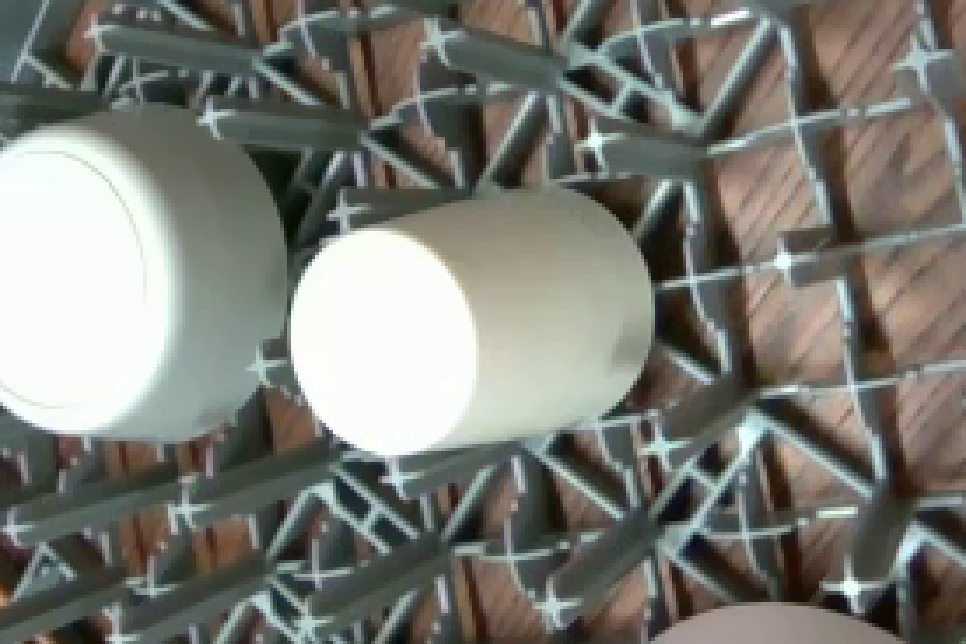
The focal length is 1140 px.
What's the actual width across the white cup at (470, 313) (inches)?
Approximately 2.4 in.
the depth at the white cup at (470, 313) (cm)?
It's 26.8 cm away.
